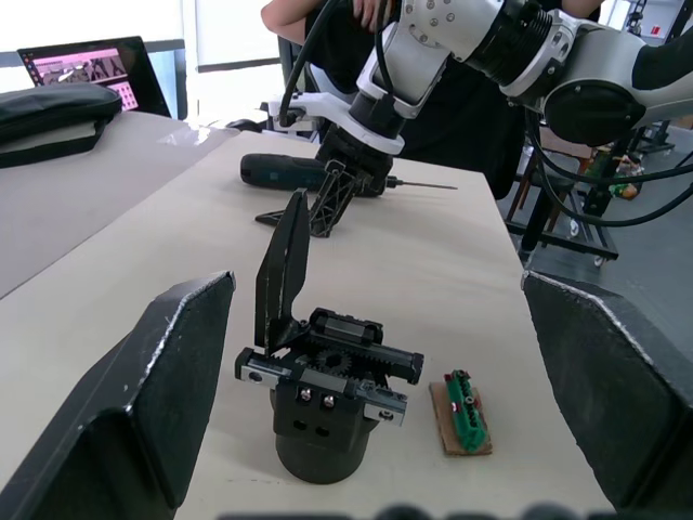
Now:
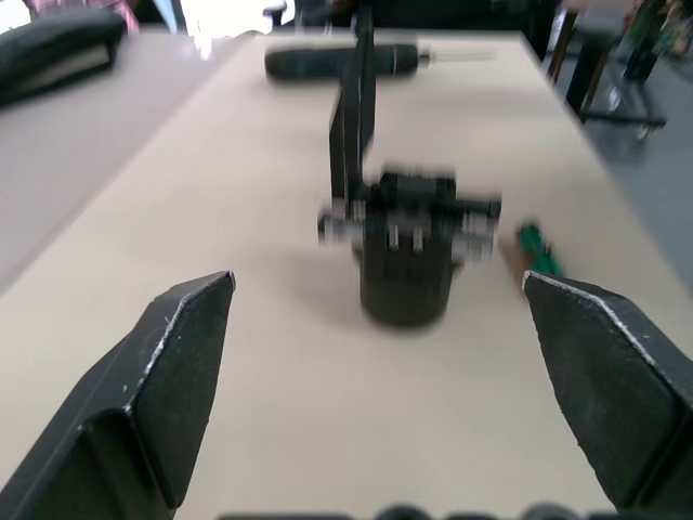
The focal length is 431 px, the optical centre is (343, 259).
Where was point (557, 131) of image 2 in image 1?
[503, 275]
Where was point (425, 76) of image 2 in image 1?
[391, 199]
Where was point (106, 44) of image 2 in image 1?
[96, 120]
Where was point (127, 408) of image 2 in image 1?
on the gripper
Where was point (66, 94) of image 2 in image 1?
[41, 163]
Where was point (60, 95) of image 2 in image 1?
[34, 163]
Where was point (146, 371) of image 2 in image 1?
on the gripper
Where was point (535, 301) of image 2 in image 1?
on the gripper
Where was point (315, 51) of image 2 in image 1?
[291, 162]
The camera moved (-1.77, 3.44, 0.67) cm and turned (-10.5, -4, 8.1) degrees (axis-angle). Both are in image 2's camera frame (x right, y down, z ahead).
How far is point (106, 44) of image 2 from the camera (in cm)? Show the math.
In image 1: (96, 120)
Lens distortion: small
Corrected for the turn = (96, 120) rotated by (10.5, 4, -8.1) degrees = (96, 71)
Parallax in y = 71 - 44 = 27 px
Pixels from centre = 71 - 259 = -188 px
Depth = (focal length · move down - pixels from centre · move ahead) / parallax = (431 · 3.44 - (-188) · 0.67) / 27 = (1482.64 - (-125.96)) / 27 = 1608.6 / 27 = 59.6 cm
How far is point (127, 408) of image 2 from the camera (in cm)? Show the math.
In image 1: it moves with the camera, so can't triangulate
Depth ≈ 5.7 cm
